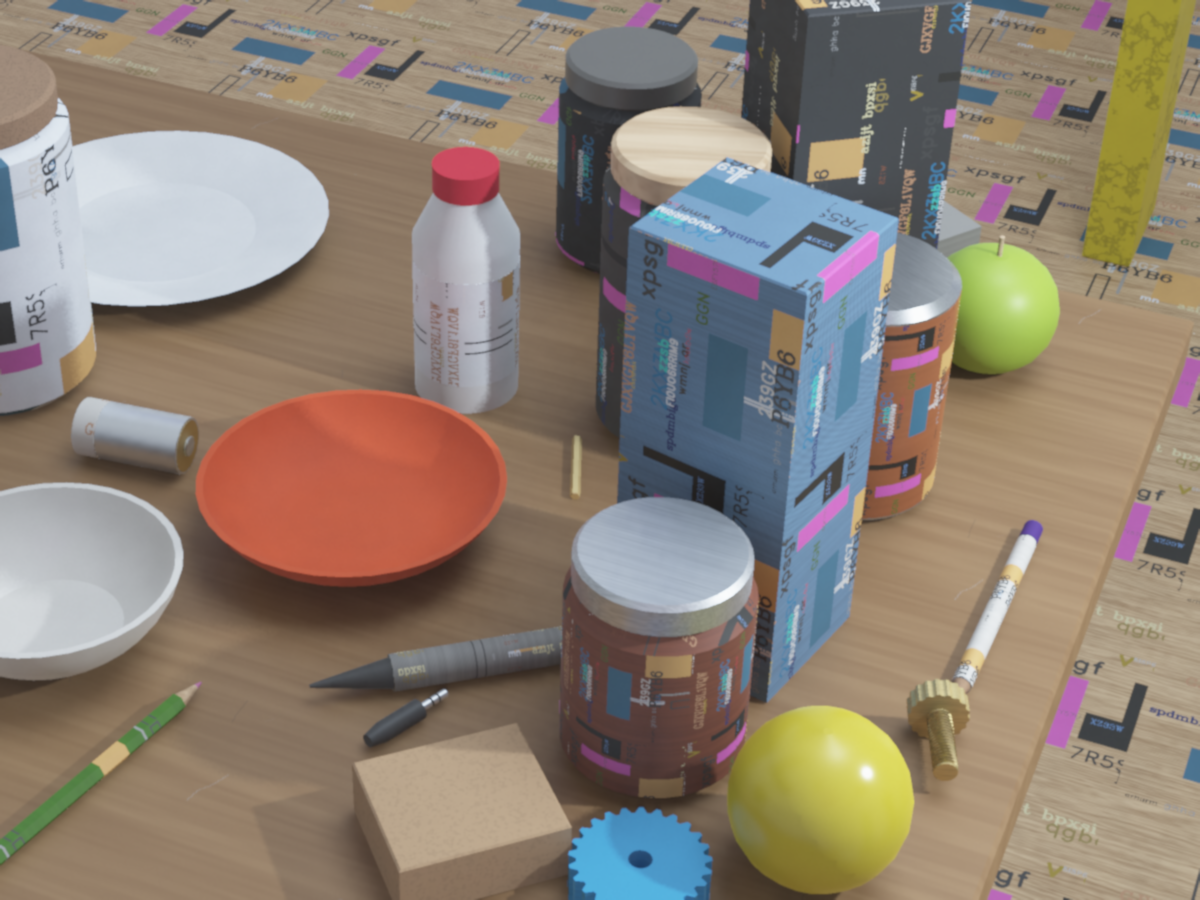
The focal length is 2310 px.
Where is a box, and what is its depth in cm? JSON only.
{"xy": [461, 817], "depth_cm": 82.9}
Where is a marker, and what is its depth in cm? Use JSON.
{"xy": [453, 662], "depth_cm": 91.4}
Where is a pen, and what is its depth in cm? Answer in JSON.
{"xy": [997, 606], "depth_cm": 95.9}
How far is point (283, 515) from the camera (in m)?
1.000
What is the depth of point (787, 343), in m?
0.821
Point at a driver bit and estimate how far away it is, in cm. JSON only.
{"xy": [575, 467], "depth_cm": 103.5}
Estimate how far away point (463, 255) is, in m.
1.023
